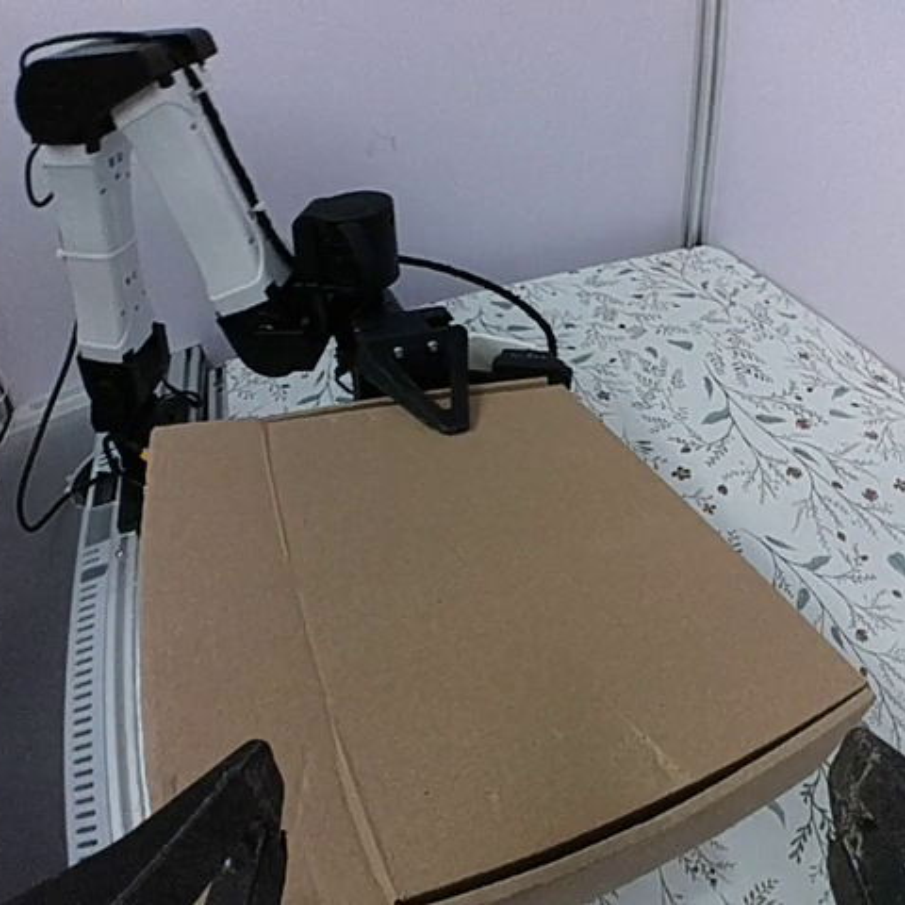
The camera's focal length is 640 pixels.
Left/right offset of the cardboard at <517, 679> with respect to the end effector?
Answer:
That's 0.4 in to the left.
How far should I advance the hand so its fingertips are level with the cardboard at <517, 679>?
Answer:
Around 3.6 in forward.
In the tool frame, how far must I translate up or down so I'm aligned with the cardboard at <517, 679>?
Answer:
Shift 2.7 in down.
